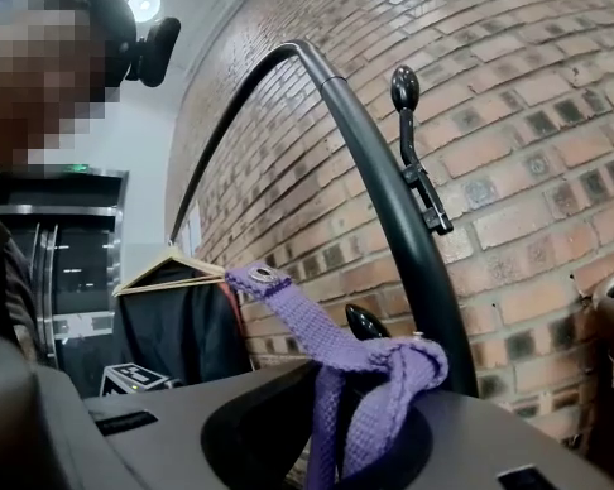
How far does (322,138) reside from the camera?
456 mm

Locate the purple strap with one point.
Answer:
(355, 352)

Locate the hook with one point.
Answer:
(408, 129)

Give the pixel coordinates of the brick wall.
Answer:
[579,102]

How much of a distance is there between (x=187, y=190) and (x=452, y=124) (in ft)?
2.11

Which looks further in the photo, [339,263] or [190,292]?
[190,292]

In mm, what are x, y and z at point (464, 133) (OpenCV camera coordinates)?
(260, -198, 241)

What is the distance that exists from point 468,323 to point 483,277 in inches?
3.09

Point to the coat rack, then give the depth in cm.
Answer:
(382, 211), 11.8 cm

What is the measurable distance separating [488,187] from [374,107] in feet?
0.94

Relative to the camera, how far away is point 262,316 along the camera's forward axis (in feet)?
1.95

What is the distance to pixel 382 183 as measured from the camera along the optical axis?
11.4 cm

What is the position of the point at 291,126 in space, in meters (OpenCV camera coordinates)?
(-0.053, -0.363, 0.546)

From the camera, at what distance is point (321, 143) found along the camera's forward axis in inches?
18.00

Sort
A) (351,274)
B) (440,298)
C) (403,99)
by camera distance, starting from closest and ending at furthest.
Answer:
1. (440,298)
2. (403,99)
3. (351,274)

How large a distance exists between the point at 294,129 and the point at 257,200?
256 mm

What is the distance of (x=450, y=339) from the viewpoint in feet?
0.29

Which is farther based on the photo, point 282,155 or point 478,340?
point 282,155

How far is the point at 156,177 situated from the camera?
2323 mm

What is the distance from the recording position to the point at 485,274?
21.5 cm

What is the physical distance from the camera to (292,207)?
515 millimetres
